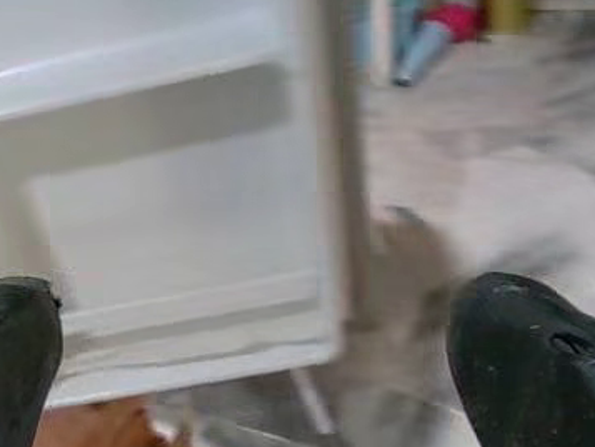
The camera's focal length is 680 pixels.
Q: Is the surface at (320, 432) further away from the camera than the surface at (172, 144)? Format: JSON
A: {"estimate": true}
Q: Along the viewing direction, how far away is the surface at (85, 195), in millimetres? Format: JSON
A: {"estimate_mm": 657}
Q: Give me the range from the camera to the surface at (490, 431). Use millimetres. Format: JSON
A: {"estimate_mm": 92}
Q: What depth would a depth sensor at the camera report for the surface at (307, 84), in millimetres? Format: JSON
A: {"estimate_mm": 531}
Q: Can you tell how far the surface at (50, 371) is from the camera, in millimetres? Format: JSON
A: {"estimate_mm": 95}
Q: How far into the scene is the surface at (554, 341), counting from the camera, in millimetres? Format: JSON
A: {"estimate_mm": 79}
Q: Say how far the surface at (490, 431) is from the surface at (320, 432). Use millimetres. Format: JSON
A: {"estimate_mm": 936}
